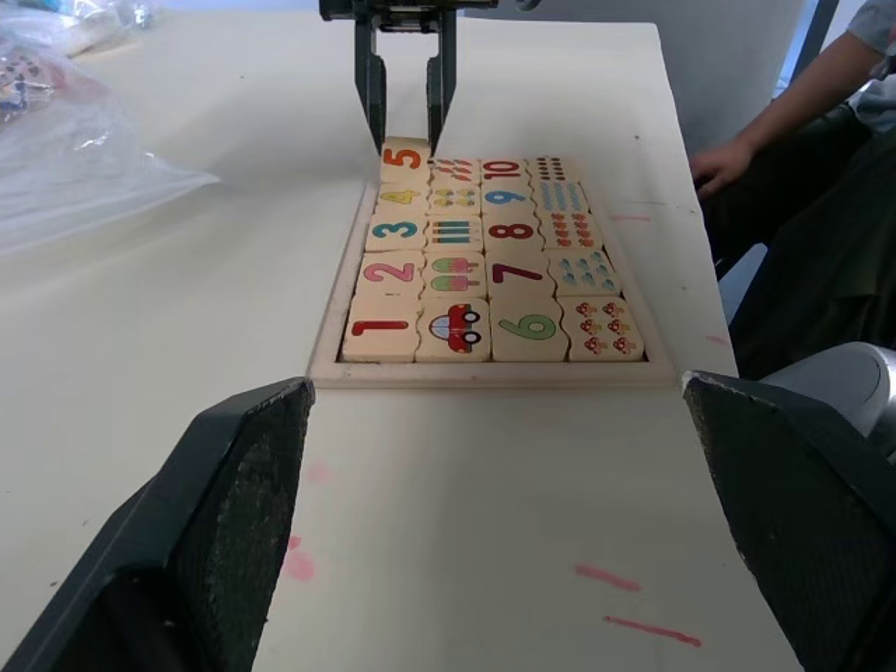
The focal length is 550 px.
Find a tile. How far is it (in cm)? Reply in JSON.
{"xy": [455, 329], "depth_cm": 21.3}
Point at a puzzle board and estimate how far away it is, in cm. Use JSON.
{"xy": [486, 276], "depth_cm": 24.1}
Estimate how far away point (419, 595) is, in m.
0.140
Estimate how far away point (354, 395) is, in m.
0.194
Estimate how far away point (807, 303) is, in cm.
63.7
